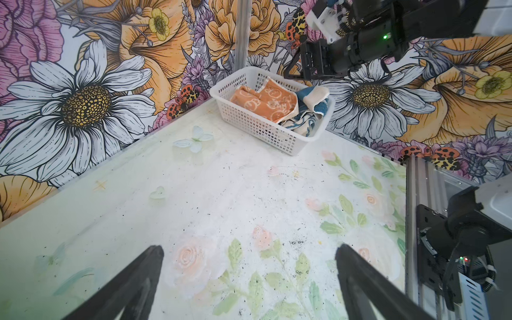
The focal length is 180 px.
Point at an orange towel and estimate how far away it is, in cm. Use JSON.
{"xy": [258, 101], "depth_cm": 54.9}
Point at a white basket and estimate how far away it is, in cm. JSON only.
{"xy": [288, 141], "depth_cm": 49.9}
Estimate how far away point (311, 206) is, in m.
0.45
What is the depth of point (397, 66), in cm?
52.4
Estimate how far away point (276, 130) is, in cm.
49.1
